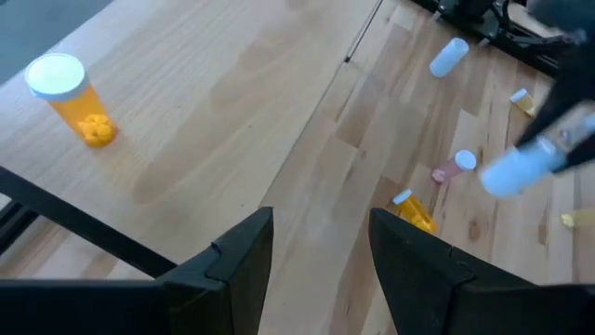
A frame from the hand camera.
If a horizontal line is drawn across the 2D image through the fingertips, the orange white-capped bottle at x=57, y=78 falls above it.
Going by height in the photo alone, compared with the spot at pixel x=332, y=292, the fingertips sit higher.
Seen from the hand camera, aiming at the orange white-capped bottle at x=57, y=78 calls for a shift up.
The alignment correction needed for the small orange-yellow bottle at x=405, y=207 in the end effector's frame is 129 millimetres right and 126 millimetres down.
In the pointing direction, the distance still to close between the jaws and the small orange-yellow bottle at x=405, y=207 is 259 millimetres.
